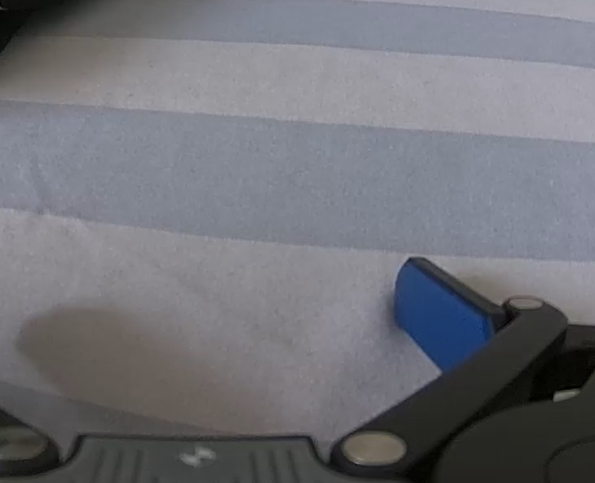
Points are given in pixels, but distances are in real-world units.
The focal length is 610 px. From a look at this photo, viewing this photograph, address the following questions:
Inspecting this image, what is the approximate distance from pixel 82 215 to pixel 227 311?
52 millimetres

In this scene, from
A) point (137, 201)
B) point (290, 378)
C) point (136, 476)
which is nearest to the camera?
point (136, 476)

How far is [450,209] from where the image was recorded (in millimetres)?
163

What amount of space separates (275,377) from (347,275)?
0.032 m

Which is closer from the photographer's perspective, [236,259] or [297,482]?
[297,482]

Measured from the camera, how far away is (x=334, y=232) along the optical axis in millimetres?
158

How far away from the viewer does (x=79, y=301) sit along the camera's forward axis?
0.460 feet

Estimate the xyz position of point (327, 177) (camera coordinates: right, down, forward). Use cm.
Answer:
(0.9, -1.8, 17.2)

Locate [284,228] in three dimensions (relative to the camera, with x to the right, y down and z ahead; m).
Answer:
(-0.003, -0.004, 0.159)

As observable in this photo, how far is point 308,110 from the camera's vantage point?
194 millimetres

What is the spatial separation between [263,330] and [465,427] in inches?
2.85

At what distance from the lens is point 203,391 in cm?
12.6

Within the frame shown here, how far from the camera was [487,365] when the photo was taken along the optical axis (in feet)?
0.264

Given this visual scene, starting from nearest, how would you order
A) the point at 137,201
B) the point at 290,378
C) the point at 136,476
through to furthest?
the point at 136,476 → the point at 290,378 → the point at 137,201

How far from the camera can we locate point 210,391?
4.98 inches

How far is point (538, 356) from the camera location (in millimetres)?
83

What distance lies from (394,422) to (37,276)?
108mm

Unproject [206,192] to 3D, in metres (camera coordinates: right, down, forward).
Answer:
(-0.025, -0.013, 0.167)

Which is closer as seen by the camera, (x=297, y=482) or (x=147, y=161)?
(x=297, y=482)

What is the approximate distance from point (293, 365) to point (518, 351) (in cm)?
5.9

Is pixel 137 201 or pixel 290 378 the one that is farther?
pixel 137 201

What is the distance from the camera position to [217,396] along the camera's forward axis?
12.6 cm

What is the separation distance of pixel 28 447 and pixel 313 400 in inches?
2.99
